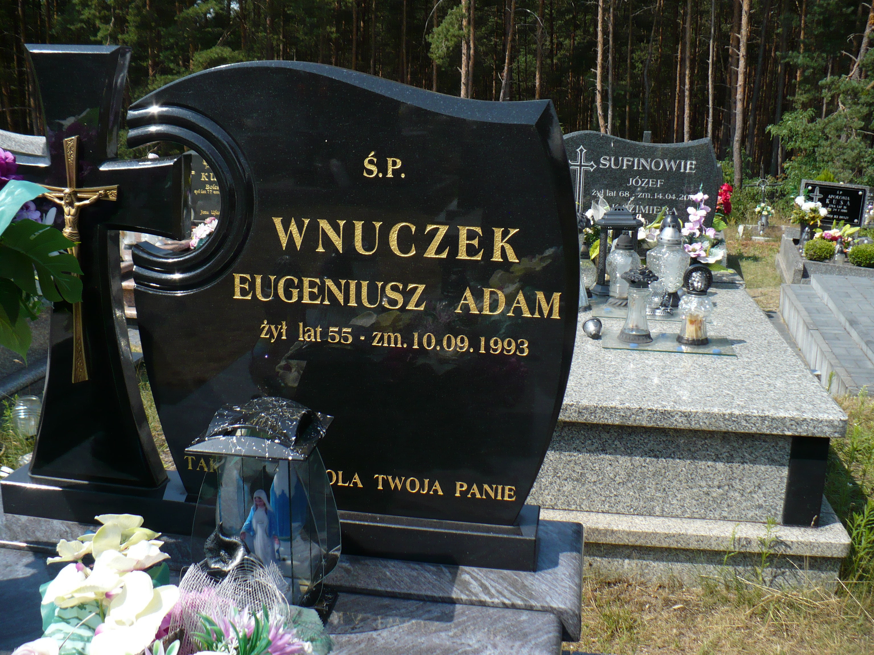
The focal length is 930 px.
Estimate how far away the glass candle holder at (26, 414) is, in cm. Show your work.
Edges: (30, 395), (22, 437)
True size ≈ 15.9 cm
Apparent size = √((30 − 22)² + (437 − 395)²) = 43 px
Distance = focal length × true size ÷ apparent size = 930 × 15.9 ÷ 43 = 343.9 cm
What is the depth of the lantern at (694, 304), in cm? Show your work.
Edges: (699, 263), (693, 345)
True size ≈ 27.2 cm
Apparent size = √((699 − 693)² + (345 − 263)²) = 82 px
Distance = focal length × true size ÷ apparent size = 930 × 27.2 ÷ 82 = 308.5 cm
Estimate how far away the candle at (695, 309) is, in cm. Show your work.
Edges: (699, 263), (693, 345)
True size ≈ 27.2 cm
Apparent size = √((699 − 693)² + (345 − 263)²) = 82 px
Distance = focal length × true size ÷ apparent size = 930 × 27.2 ÷ 82 = 308.5 cm
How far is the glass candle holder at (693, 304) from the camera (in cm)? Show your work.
Edges: (701, 264), (690, 345)
True size ≈ 27.1 cm
Apparent size = √((701 − 690)² + (345 − 264)²) = 82 px
Distance = focal length × true size ÷ apparent size = 930 × 27.1 ÷ 82 = 307.4 cm
